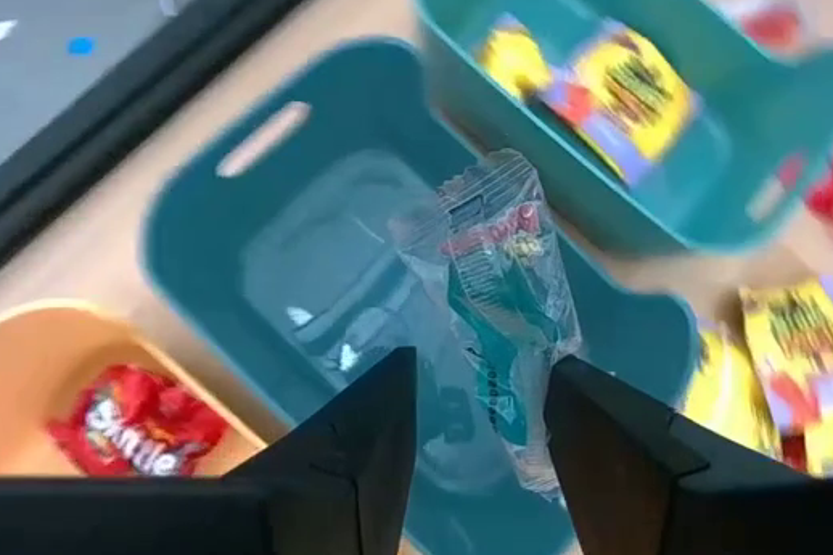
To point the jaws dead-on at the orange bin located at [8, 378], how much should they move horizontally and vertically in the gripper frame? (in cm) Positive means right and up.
-17.6, -4.8
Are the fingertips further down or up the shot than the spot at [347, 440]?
Up
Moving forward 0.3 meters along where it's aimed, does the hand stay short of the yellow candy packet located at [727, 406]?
No
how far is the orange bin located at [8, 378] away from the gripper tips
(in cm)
19.7
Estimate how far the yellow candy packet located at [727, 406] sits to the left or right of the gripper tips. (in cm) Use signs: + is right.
14.1
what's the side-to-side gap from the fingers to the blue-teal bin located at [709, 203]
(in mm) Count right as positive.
144
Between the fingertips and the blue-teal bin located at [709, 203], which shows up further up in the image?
The blue-teal bin located at [709, 203]
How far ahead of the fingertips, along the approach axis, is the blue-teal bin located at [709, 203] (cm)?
20.0
